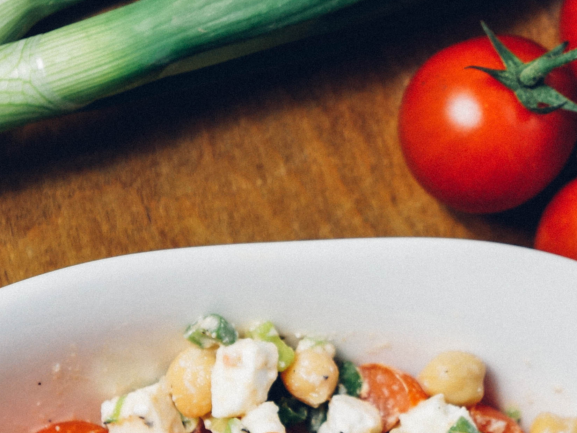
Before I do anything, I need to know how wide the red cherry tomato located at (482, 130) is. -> 1.4 in
